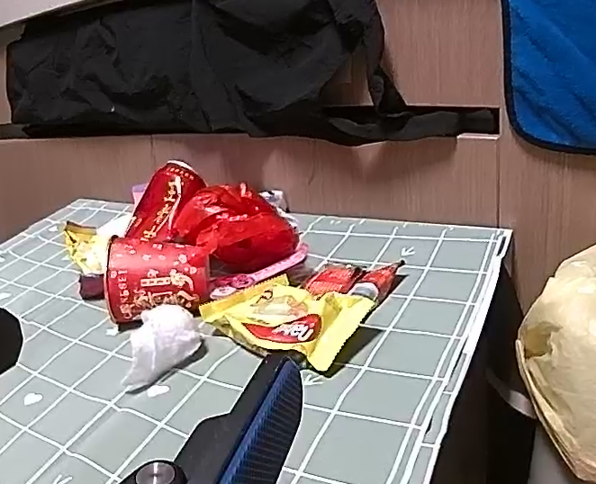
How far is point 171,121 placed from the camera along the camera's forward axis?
667 millimetres

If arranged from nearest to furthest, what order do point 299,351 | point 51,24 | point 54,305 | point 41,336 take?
point 299,351 → point 41,336 → point 54,305 → point 51,24

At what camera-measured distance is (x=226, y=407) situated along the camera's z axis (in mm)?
340

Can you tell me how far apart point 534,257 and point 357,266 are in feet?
0.653

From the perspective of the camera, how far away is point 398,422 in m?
0.306

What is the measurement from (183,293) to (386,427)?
20.7cm

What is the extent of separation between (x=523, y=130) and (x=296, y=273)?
0.250 m

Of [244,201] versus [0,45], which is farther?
[0,45]

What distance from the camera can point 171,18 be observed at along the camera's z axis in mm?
613

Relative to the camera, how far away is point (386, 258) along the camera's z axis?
50.4cm

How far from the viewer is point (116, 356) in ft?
1.344

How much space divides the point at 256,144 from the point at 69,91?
320 millimetres

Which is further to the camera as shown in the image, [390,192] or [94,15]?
[94,15]

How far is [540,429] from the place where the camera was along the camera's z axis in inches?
16.65

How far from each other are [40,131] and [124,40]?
0.275 metres

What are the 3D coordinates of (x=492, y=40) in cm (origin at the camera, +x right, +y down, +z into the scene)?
(17.7, -19.1, 47.3)

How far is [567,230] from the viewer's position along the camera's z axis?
1.662ft

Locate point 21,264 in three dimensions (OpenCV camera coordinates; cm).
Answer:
(-34.2, 2.9, 61.3)

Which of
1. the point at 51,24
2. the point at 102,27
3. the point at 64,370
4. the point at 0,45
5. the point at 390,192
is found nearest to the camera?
the point at 64,370

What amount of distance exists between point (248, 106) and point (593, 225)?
39.0 cm

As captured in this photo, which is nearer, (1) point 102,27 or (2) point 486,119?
(2) point 486,119

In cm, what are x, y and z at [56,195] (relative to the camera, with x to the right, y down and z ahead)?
(-40.5, -6.9, 85.1)

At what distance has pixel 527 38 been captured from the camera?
444mm
